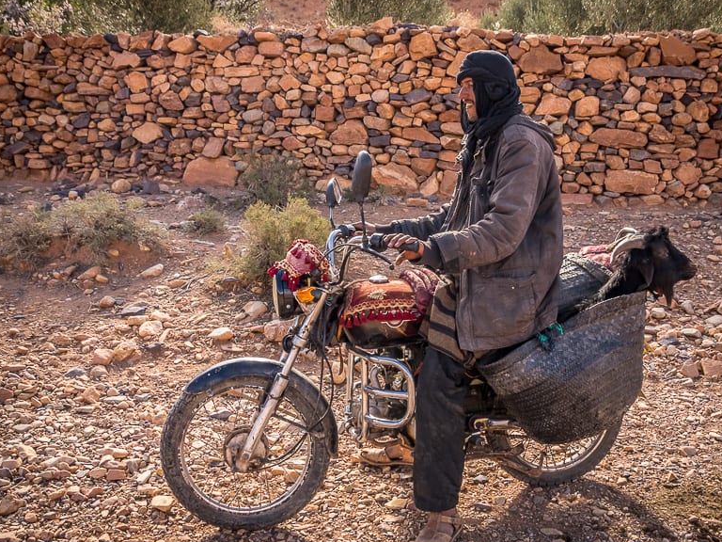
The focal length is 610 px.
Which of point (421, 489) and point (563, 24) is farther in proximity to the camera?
point (563, 24)

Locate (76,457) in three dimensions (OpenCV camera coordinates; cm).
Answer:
(-152, 100, 329)

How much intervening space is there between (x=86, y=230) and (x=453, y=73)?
16.5ft

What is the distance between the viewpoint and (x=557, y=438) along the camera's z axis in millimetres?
2439

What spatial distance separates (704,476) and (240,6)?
14.4m

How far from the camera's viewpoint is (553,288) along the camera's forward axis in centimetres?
243

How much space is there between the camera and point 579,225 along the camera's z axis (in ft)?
23.6

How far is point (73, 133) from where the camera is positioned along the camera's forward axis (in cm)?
940

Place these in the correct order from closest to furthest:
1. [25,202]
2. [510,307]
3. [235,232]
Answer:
[510,307] < [235,232] < [25,202]

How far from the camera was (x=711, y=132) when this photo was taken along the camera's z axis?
7.78 metres

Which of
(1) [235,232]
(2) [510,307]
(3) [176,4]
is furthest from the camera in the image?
(3) [176,4]

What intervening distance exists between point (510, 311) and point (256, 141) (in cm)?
713

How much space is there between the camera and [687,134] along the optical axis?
784cm

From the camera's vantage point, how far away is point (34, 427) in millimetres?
3550

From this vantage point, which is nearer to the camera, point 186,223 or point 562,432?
point 562,432

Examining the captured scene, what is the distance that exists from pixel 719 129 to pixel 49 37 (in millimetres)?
9504

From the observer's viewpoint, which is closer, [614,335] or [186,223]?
[614,335]

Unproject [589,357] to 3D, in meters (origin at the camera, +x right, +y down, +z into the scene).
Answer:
(0.89, 0.33, 2.35)

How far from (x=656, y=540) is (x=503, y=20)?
16.2m

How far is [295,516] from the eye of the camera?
111 inches

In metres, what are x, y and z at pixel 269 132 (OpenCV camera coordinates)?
(-1.32, -2.00, 8.84)

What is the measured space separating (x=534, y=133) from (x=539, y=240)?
0.41 meters

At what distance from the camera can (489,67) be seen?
2.36m
